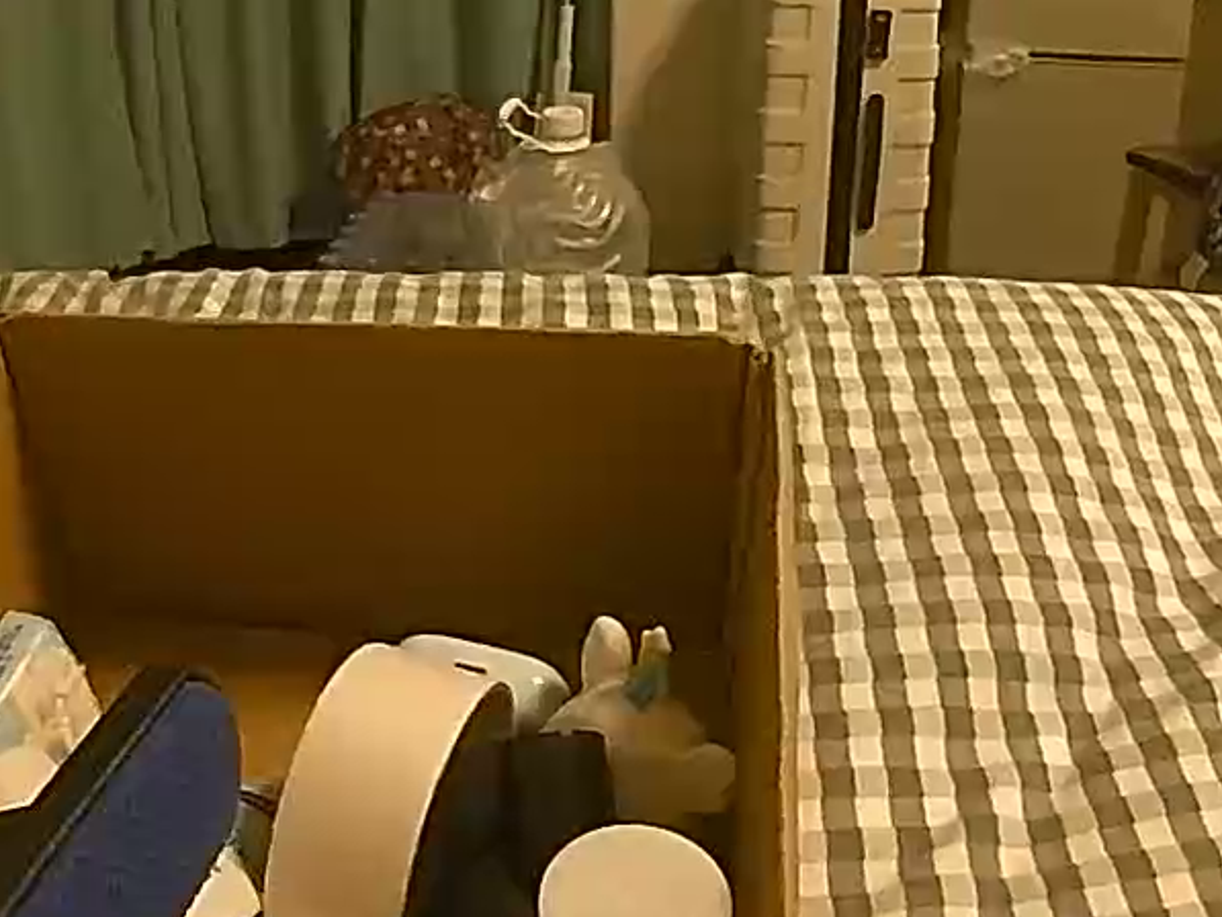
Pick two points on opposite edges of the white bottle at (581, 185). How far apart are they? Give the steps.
True size: about 19.5 cm
Edges: (490, 185), (633, 185)
Apparent size = 633 - 490 = 143 px
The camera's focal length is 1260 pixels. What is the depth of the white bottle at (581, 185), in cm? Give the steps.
Distance = focal length * true size / apparent size = 1260 * 19.5 / 143 = 171.8 cm
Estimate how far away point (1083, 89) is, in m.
1.938
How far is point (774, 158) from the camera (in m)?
1.880
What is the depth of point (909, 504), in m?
0.415
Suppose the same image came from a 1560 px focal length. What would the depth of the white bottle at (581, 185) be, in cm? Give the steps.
Distance = focal length * true size / apparent size = 1560 * 19.5 / 143 = 212.7 cm
